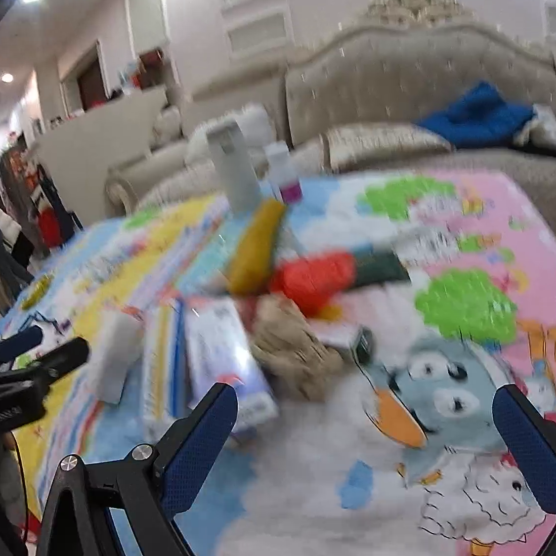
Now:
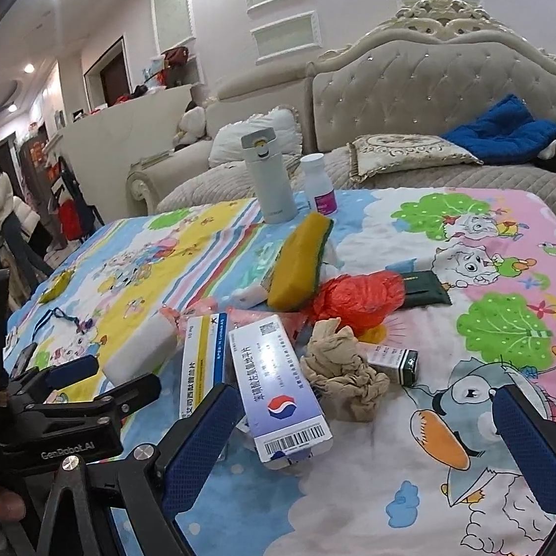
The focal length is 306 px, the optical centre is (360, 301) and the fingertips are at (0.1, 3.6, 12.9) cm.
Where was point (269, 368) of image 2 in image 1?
[221, 350]
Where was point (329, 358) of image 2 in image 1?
[278, 337]
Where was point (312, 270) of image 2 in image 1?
[266, 254]
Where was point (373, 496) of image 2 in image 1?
[326, 476]
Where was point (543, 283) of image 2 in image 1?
[508, 257]
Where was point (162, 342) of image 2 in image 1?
[129, 337]
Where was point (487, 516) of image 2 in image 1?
[445, 497]
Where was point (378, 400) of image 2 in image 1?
[330, 378]
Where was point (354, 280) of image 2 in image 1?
[307, 262]
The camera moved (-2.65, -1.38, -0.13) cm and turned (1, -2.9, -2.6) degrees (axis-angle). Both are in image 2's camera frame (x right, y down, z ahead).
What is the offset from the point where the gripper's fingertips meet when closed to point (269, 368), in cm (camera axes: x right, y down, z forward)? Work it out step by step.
In image 1: (221, 350)
Lens distortion: too large to triangulate
Depth by eye: about 20.5 cm
Right of the camera: about -6.4 cm
Down from the camera: about 4.7 cm
From the fingertips = (right, down, depth) - fingertips = (-6.4, 4.7, 20.5) - (0.1, 3.6, 12.9) = (-6.5, 1.1, 7.6) cm
Between the fingers? no
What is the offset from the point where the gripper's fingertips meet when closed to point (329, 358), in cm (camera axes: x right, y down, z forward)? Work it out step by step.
In image 1: (278, 337)
Lens distortion: too large to triangulate
Depth by eye: about 19.8 cm
Right of the camera = (x - centre x) * depth / focal length = (329 - 360) * 19.8 / 306 = -2.0 cm
Down from the camera = (y - centre y) * depth / focal length = (358 - 301) * 19.8 / 306 = 3.7 cm
From the fingertips = (right, down, depth) - fingertips = (-2.0, 3.7, 19.8) - (0.1, 3.6, 12.9) = (-2.1, 0.1, 6.9) cm
Between the fingers? no
